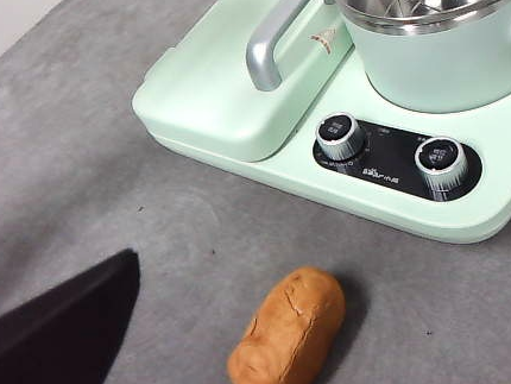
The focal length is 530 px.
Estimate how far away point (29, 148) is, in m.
0.66
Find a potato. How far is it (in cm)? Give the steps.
Position in the image: (277, 358)
Opposite edges: (255, 315), (324, 357)
Apparent span = √((324 − 255)² + (357 − 315)²) = 81 px
Real span ≈ 5.4 cm
Depth = focal length × real span ÷ apparent span = 530 × 5.4 ÷ 81 = 35.3 cm
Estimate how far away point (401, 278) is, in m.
0.39
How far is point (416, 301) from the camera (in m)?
0.38
